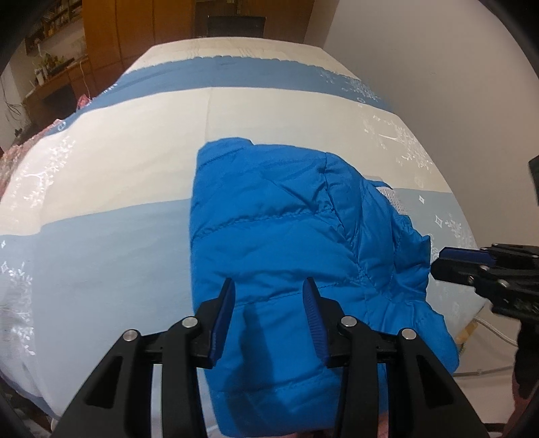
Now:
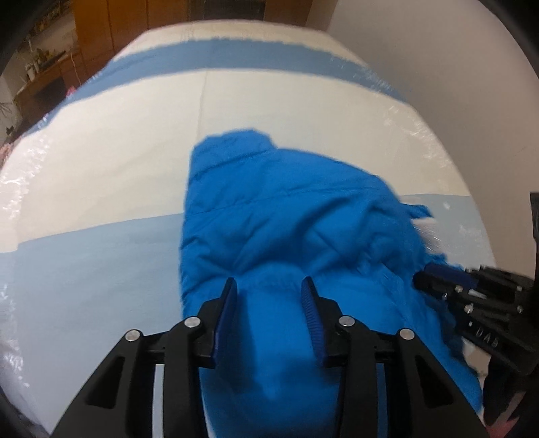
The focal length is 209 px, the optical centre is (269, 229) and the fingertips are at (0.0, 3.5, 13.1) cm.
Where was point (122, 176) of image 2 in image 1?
[143, 171]
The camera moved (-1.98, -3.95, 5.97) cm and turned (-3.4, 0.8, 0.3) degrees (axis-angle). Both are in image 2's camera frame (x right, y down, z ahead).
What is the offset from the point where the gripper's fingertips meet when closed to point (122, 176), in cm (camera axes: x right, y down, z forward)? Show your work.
Match in image 1: (143, 171)
Lens distortion: too large to triangulate
Depth by eye ≈ 19.8 cm
Right of the camera ≈ -17.5 cm
Down from the camera ≈ -6.4 cm
Offset = (right, down, depth) − fingertips = (-17.5, -6.4, 19.8) − (0.0, 3.5, 13.1) = (-17.5, -9.9, 6.7) cm
Between the fingers? no
